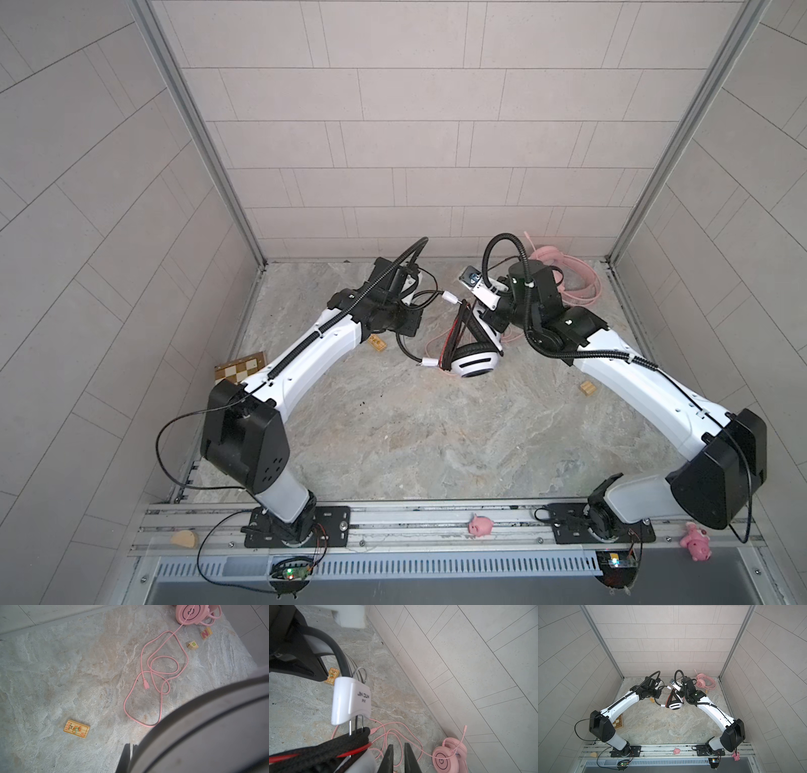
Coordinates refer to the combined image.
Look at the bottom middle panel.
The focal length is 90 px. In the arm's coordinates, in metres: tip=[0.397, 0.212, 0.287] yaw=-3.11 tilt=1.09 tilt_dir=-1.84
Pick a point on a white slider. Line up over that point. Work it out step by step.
White slider: at (352, 699)
Spot straight below the gripper: (355, 754)
Offset right in the image ≈ -0.051 m
Offset up in the image ≈ 0.032 m
Image right, in the arm's axes = (cos(yaw), sin(yaw)) = (cos(-3.11), sin(-3.11)) = (-1.000, -0.032)
Image up, in the arm's axes = (-sin(yaw), cos(yaw)) = (0.032, -1.000)
Move = offset right × image right + offset up × image up = -0.051 × (-1.000, -0.032) + 0.032 × (0.032, -1.000) = (0.052, -0.030) m
Target = tip + move = (0.397, 0.212) + (0.052, -0.030) = (0.449, 0.182) m
Distance to move = √(0.052² + (-0.030)²) = 0.060 m
Lined up already (within 0.02 m)? 0.060 ≥ 0.02, so no
